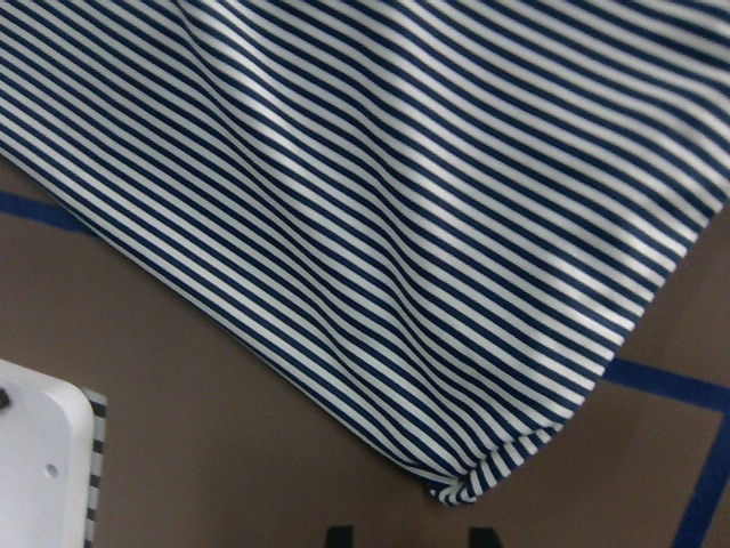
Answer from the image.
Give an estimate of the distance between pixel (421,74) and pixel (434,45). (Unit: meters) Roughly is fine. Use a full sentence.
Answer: The straight-line distance between pixel (421,74) and pixel (434,45) is 0.01 m.
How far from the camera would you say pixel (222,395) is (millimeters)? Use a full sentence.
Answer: Relative to the camera, pixel (222,395) sits at a depth of 244 mm.
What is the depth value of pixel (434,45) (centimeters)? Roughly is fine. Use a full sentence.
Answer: The camera is separated from pixel (434,45) by 19 cm.
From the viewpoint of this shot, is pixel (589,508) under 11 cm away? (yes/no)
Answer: No
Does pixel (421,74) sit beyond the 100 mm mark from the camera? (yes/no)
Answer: Yes
